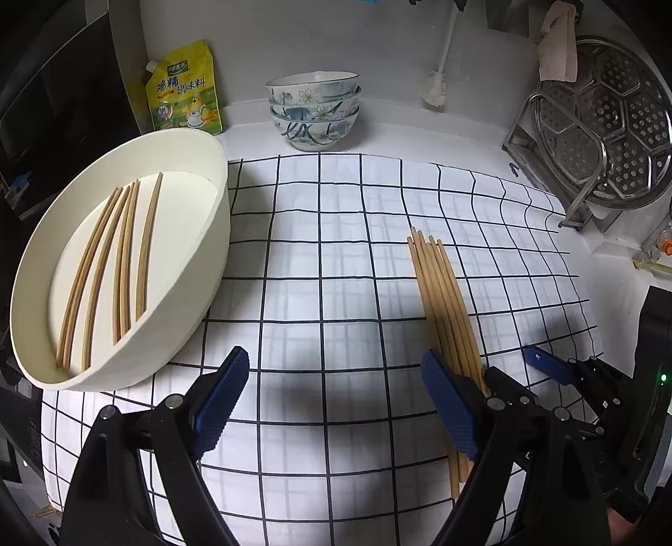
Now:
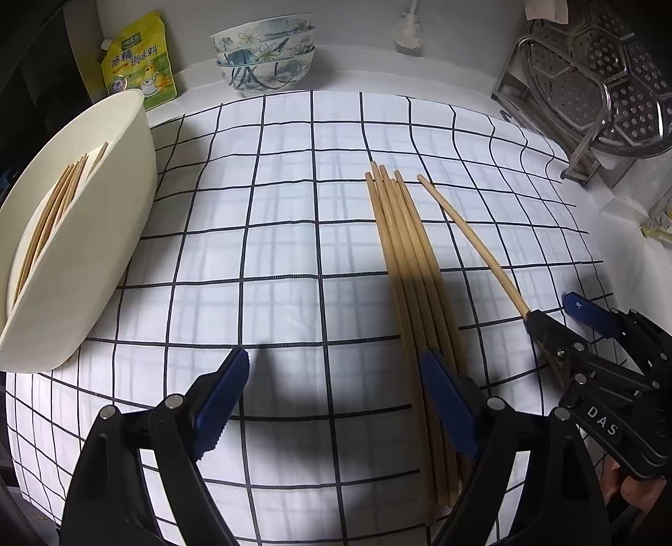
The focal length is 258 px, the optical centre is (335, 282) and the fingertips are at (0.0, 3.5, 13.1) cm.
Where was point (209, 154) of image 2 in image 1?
[274, 206]
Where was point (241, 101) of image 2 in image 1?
[298, 156]
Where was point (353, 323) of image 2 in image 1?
[403, 354]
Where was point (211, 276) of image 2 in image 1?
[295, 317]
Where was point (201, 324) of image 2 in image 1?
[288, 354]
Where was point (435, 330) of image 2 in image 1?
[458, 358]
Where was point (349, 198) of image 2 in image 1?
[396, 258]
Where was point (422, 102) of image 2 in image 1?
[449, 170]
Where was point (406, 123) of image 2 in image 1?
[435, 189]
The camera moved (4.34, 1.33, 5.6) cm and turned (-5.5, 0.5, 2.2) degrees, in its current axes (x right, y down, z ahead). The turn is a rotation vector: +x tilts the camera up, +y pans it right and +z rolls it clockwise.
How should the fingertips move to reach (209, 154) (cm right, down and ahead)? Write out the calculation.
In image 1: (274, 206)
Lens distortion: too large to triangulate
Depth ~ 19.0 cm
Right of the camera ~ -11.3 cm
Down from the camera ~ -11.4 cm
Offset = (right, down, depth) - fingertips = (-11.3, -11.4, 19.0) - (0.0, 3.5, 13.1) = (-11.3, -14.9, 5.9) cm
Between the fingers? no
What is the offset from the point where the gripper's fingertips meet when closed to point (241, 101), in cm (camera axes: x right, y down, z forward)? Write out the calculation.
In image 1: (298, 156)
Lens distortion: too large to triangulate
Depth ~ 19.9 cm
Right of the camera ~ -9.5 cm
Down from the camera ~ -18.1 cm
Offset = (right, down, depth) - fingertips = (-9.5, -18.1, 19.9) - (0.0, 3.5, 13.1) = (-9.5, -21.6, 6.8) cm
Between the fingers? no
